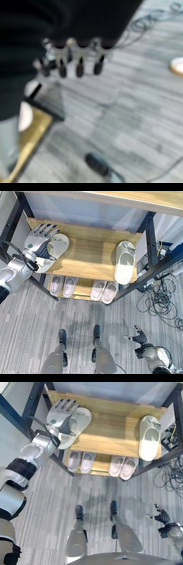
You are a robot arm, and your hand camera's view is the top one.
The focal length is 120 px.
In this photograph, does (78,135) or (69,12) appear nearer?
(69,12)

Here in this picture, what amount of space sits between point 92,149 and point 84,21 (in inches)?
23.87

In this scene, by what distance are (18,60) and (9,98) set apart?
0.032 m

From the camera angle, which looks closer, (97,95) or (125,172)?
(125,172)

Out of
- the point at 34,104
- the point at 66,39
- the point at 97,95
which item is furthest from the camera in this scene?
the point at 97,95

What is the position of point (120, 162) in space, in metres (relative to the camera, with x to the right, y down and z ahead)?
(0.131, 0.322, 0.553)

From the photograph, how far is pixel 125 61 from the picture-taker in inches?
30.50

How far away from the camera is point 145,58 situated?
2.502ft

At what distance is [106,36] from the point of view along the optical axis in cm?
9.9

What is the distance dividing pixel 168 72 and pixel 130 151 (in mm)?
454

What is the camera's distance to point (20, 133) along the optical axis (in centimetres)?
55.8

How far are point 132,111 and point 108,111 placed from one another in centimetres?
11.5

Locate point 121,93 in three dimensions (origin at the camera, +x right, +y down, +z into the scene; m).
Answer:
(0.161, 0.013, 0.692)

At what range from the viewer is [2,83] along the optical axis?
0.070 meters

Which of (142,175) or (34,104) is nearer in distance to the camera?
(34,104)

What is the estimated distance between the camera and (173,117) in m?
0.610

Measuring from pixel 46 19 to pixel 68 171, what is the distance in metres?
0.658

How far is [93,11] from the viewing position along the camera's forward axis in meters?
0.075

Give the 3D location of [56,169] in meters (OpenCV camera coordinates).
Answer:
(-0.175, 0.391, 0.566)

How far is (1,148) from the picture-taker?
0.459 ft

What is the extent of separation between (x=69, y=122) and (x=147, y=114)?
0.400m

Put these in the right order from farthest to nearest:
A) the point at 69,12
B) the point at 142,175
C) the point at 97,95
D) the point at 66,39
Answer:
1. the point at 97,95
2. the point at 142,175
3. the point at 66,39
4. the point at 69,12

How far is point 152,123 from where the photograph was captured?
0.610 m
